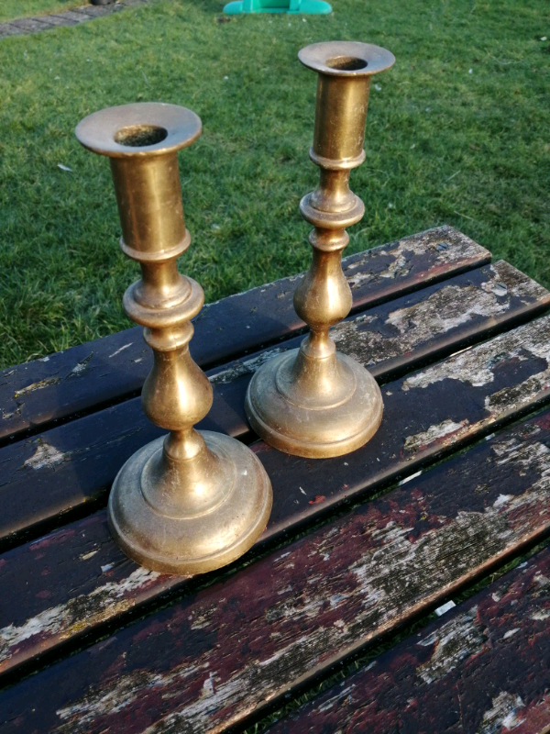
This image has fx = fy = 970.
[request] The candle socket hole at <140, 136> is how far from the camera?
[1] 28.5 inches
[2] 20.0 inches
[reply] 2
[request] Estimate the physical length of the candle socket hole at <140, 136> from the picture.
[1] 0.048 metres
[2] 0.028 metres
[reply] 2
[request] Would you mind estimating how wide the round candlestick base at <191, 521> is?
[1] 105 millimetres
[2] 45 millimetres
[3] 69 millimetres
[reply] 1
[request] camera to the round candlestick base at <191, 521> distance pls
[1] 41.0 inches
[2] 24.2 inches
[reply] 2
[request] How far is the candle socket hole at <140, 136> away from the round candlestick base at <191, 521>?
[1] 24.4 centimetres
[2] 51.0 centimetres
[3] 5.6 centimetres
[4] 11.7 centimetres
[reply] 1
